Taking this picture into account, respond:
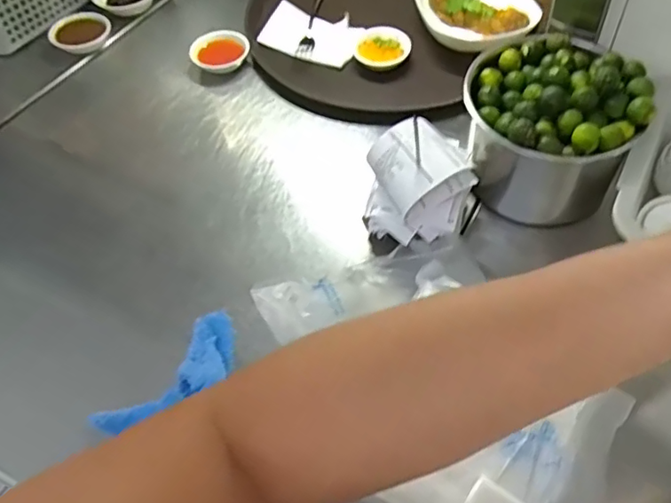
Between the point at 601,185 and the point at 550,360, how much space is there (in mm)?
382

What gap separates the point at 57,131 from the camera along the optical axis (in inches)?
32.83

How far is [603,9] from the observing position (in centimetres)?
52.5

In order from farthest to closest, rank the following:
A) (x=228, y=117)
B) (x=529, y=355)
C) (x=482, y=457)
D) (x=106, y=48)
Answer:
1. (x=106, y=48)
2. (x=228, y=117)
3. (x=482, y=457)
4. (x=529, y=355)

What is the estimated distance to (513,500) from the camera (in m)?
0.400

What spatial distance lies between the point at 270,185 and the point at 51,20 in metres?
0.451

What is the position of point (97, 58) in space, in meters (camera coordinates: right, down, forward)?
(-0.325, -0.270, 0.810)

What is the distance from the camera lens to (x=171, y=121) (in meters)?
0.764

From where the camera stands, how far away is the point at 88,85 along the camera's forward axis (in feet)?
2.695

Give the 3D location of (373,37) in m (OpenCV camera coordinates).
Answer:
(0.052, -0.285, 0.727)

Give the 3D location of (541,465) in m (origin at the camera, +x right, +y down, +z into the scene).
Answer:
(0.161, 0.166, 0.418)

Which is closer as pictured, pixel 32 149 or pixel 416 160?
pixel 416 160

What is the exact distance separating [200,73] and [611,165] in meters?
0.521

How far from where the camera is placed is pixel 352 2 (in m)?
0.821

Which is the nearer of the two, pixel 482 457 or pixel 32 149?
pixel 482 457

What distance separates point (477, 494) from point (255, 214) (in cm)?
35.3

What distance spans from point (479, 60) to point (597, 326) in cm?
40.7

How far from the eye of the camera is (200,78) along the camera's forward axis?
736 mm

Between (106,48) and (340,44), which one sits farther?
(106,48)

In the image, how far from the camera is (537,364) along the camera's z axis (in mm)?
205

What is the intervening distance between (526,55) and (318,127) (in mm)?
262

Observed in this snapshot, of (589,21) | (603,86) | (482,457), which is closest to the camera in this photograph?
(482,457)

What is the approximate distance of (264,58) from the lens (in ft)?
2.453
